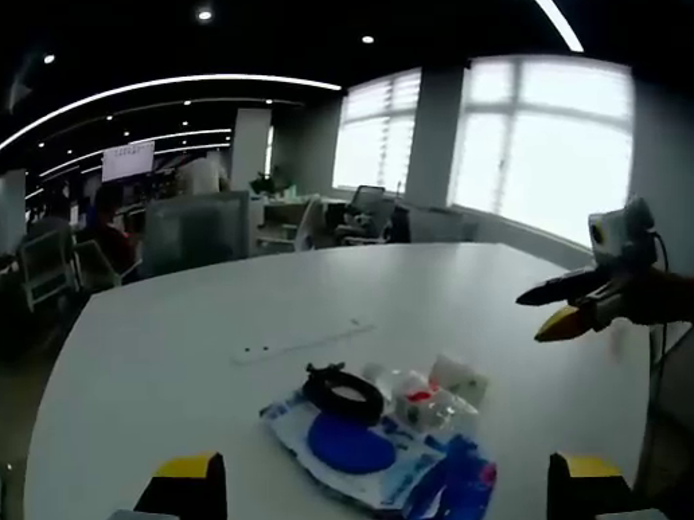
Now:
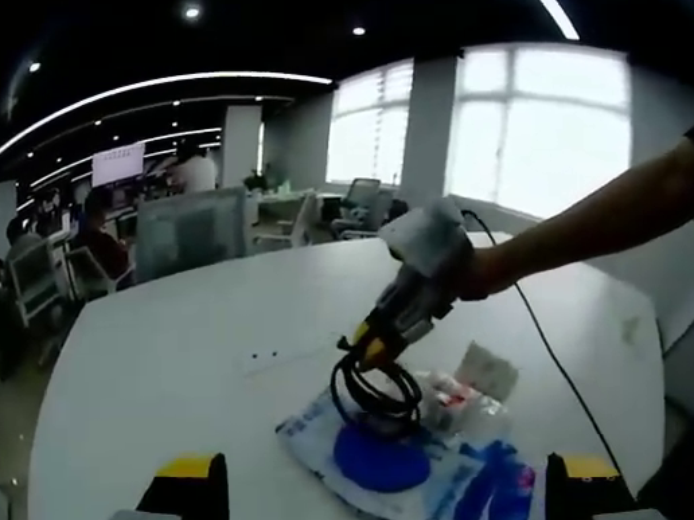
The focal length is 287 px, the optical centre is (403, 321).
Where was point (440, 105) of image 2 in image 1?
[446, 115]
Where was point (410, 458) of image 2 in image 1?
[378, 445]
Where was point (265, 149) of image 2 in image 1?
[274, 153]
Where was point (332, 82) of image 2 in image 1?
[342, 89]
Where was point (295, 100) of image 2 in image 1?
[304, 105]
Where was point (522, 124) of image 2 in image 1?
[527, 136]
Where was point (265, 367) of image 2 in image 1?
[257, 359]
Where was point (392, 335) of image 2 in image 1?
moved
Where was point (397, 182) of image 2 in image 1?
[401, 190]
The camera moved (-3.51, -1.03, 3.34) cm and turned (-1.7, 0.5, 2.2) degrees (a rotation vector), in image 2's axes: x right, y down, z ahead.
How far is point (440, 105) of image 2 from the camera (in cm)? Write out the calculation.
Match in image 1: (446, 115)
Lens distortion: too large to triangulate
Depth ≈ 225.2 cm
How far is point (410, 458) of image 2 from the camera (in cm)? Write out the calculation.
Match in image 1: (378, 445)
Lens distortion: too large to triangulate
Depth ≈ 27.9 cm
